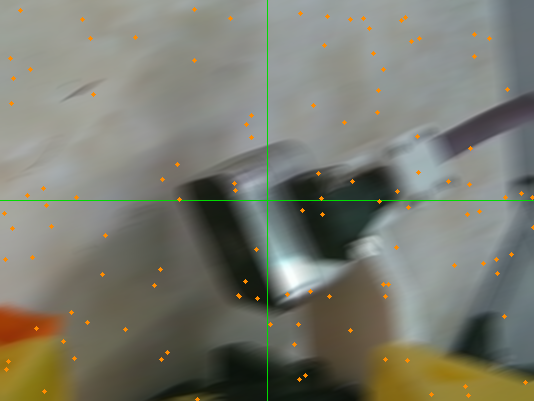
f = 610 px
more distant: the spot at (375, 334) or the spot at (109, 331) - the spot at (109, 331)
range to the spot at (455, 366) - 0.08 m
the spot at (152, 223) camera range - 0.19 m
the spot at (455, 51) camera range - 0.42 m
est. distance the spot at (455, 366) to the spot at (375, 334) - 0.07 m
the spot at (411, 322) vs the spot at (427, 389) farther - the spot at (411, 322)
